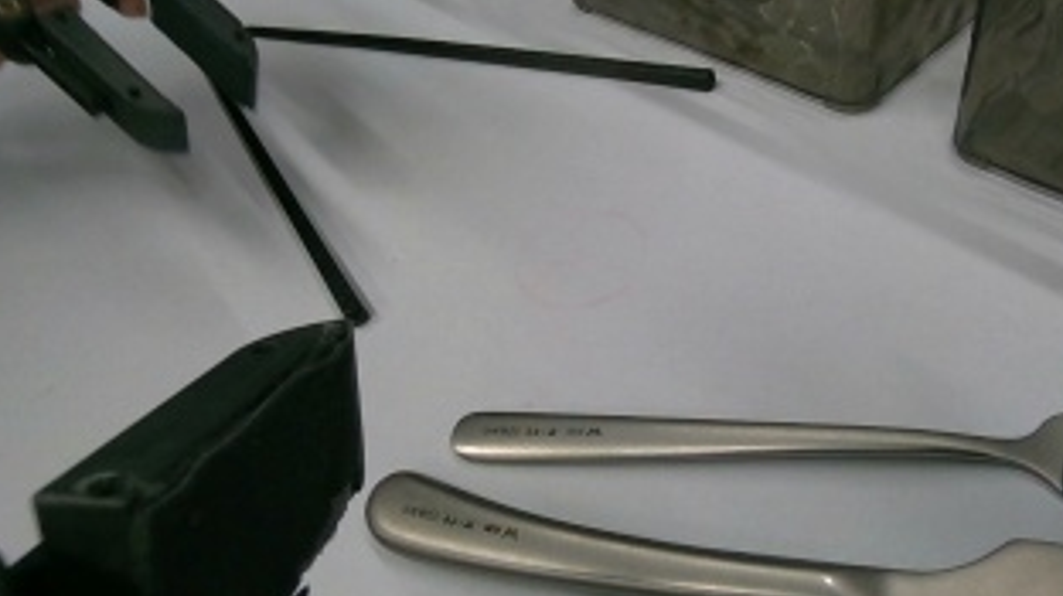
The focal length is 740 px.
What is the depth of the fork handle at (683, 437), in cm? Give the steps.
Actual size ≈ 12.1 cm
Edge pixels: (454, 437), (982, 437)
Size in pixels = 982 - 454 = 528 px
Depth = focal length * actual size / size in pixels = 740 * 12.1 / 528 = 17.0 cm
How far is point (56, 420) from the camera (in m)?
0.209
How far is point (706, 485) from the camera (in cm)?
16.4
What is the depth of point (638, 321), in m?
0.199
